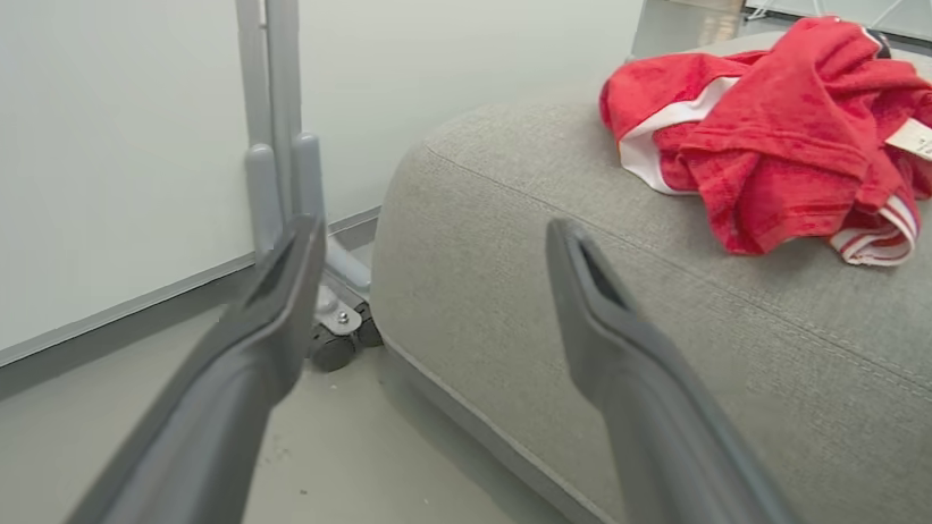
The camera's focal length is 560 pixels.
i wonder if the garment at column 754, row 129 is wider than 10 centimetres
yes
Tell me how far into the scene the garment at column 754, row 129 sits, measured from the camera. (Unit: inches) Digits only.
13.7
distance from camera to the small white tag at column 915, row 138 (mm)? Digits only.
341
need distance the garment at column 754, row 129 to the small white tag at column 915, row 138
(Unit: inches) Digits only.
4.0
